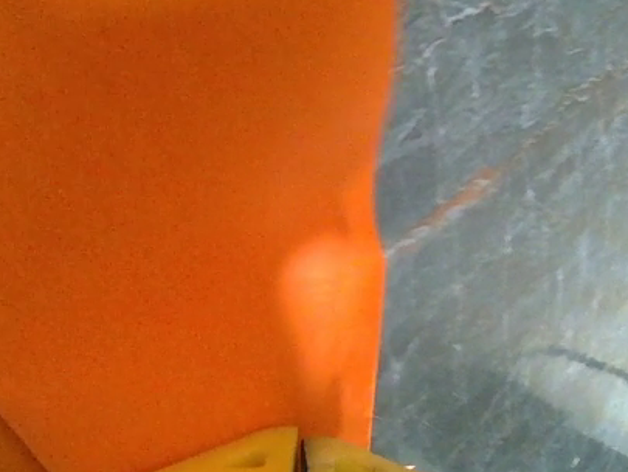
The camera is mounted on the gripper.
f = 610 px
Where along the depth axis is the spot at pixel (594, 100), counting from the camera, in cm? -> 14.4
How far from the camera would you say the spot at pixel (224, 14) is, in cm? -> 6.6
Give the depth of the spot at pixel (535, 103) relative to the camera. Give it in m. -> 0.124
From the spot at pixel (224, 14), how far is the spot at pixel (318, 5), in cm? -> 1.4
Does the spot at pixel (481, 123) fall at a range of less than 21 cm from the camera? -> yes
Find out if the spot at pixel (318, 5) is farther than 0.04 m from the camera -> yes
